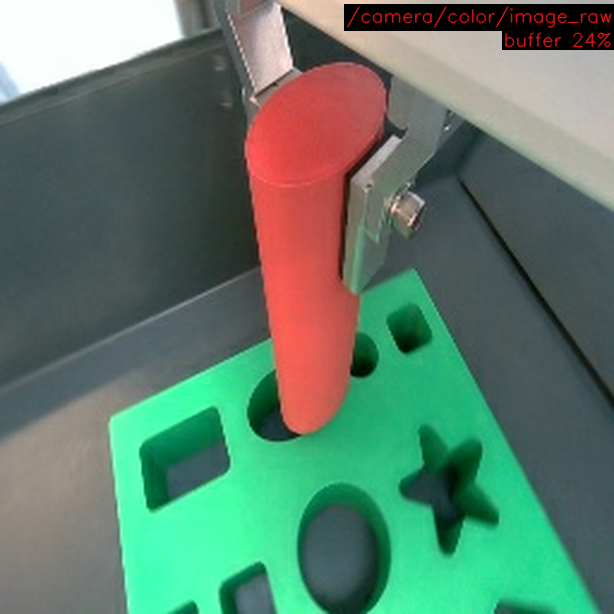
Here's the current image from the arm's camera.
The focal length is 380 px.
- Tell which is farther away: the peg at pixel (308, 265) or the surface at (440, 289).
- the surface at (440, 289)
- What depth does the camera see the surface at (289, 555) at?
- 211 millimetres
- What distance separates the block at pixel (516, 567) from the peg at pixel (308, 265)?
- 184 millimetres
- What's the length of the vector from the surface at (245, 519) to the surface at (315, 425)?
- 59 millimetres
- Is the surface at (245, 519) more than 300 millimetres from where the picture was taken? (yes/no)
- no
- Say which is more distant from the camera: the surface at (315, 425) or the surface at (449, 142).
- the surface at (449, 142)
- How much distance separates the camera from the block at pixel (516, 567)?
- 204 millimetres
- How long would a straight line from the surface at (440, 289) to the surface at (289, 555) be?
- 217 millimetres
